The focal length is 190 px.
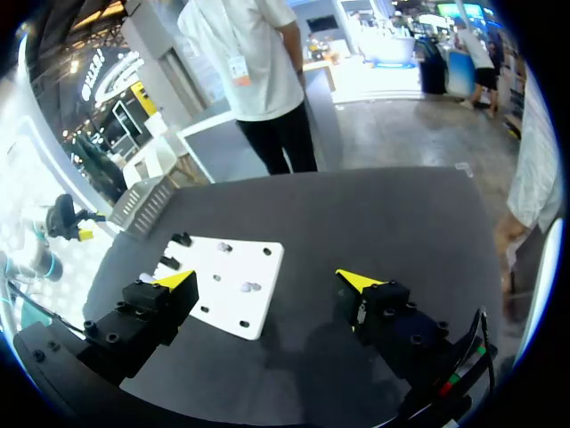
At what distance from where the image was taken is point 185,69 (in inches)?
87.89

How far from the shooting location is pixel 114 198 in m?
2.241

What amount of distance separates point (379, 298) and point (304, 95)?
880mm

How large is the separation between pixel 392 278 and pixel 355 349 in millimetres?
102

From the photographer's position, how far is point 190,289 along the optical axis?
0.087 meters

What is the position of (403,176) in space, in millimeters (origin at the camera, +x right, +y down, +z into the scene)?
(243, -61, 292)

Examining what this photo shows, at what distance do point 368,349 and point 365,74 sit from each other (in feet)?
11.584

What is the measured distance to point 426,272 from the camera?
0.593 ft

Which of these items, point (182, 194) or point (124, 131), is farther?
point (124, 131)

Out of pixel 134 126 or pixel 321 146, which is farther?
pixel 134 126

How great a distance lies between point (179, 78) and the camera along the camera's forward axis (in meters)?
2.360

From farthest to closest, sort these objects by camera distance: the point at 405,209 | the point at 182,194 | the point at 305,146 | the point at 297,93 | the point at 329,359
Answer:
1. the point at 305,146
2. the point at 297,93
3. the point at 182,194
4. the point at 405,209
5. the point at 329,359

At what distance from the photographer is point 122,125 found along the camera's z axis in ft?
13.620

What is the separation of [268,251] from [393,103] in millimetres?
2567

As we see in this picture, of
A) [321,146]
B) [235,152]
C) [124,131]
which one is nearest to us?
[321,146]

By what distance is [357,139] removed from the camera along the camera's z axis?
61.78 inches

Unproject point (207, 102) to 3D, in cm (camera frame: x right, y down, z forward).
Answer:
(-118.5, -187.8, 281.1)

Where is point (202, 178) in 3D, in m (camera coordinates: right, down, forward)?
(-0.878, -0.362, 2.189)

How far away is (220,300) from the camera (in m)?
0.272

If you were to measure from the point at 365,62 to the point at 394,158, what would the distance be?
273.0 cm

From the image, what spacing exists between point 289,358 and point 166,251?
0.367 m

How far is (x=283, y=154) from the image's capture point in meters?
0.993

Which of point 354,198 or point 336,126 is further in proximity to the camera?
point 336,126
